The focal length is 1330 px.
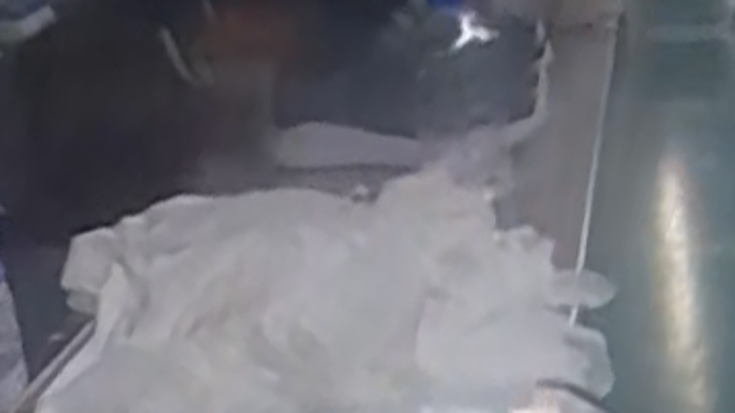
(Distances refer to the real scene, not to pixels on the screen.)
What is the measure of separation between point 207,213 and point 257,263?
107mm

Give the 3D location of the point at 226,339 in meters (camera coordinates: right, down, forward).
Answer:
(-0.073, 0.069, 0.693)

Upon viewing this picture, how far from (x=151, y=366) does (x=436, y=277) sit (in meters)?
0.165

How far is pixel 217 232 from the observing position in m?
0.826

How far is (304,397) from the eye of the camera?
632 millimetres

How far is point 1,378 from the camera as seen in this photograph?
0.664 metres

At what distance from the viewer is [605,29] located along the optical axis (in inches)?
66.60

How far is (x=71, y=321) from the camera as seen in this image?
75.0cm

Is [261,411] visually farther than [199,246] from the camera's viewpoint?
No

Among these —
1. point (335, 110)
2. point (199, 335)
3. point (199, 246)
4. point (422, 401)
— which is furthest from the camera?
point (335, 110)

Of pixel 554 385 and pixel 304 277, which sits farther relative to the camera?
pixel 304 277

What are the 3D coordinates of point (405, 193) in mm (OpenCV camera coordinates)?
(26, -9, 891)

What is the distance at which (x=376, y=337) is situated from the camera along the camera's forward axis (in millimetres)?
678

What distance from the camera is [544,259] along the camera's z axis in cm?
76.9

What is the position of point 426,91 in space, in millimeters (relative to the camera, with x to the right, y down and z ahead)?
(46, -90, 1044)

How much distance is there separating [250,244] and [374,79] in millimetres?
337

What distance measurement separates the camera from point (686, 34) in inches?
67.33

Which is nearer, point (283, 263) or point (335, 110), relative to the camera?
point (283, 263)

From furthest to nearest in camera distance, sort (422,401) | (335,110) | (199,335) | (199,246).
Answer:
(335,110) → (199,246) → (199,335) → (422,401)

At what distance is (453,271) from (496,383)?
129 mm

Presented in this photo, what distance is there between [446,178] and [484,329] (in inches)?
10.17

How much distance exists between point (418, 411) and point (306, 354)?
75mm

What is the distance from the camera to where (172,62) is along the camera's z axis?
2.794 metres
